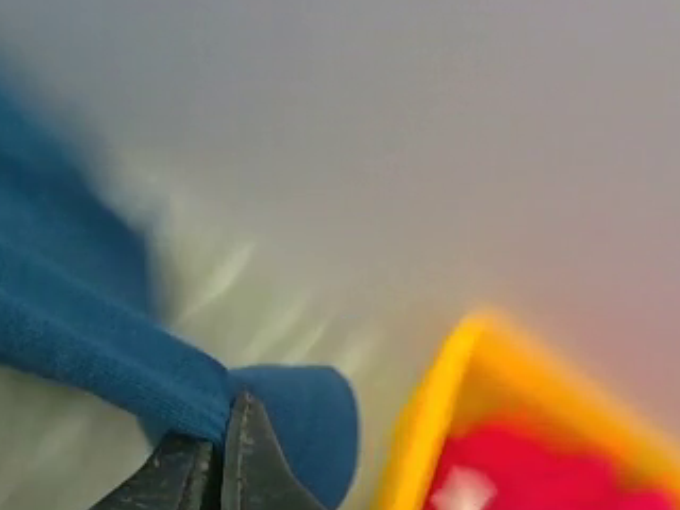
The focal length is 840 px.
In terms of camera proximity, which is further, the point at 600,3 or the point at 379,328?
the point at 379,328

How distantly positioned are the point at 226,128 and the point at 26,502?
20.9 centimetres

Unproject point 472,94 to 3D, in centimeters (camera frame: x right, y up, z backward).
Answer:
(5.6, 6.8, -37.1)

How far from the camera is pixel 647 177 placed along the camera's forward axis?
1.233ft

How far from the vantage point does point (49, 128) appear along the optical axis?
440mm

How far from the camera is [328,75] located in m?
0.383

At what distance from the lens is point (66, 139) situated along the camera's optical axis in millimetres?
446

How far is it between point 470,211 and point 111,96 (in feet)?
0.628

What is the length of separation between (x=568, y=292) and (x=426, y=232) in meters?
0.078

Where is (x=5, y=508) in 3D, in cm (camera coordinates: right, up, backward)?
(-16.0, -12.1, -37.8)

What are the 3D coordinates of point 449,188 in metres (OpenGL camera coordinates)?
(0.051, 0.031, -0.410)

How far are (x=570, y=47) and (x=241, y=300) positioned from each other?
247mm

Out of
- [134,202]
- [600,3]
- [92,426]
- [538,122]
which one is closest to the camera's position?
[600,3]

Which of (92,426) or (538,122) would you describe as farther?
(92,426)

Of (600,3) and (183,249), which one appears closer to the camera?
(600,3)

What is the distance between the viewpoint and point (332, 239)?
45.8 centimetres

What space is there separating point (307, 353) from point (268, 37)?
8.17 inches

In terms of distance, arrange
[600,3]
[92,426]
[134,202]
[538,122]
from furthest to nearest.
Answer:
[134,202], [92,426], [538,122], [600,3]

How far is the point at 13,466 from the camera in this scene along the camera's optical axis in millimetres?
390

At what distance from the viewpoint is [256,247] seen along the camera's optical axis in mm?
479

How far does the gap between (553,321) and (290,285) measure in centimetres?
14.9

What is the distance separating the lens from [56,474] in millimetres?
399

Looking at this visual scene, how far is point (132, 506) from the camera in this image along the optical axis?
0.091m
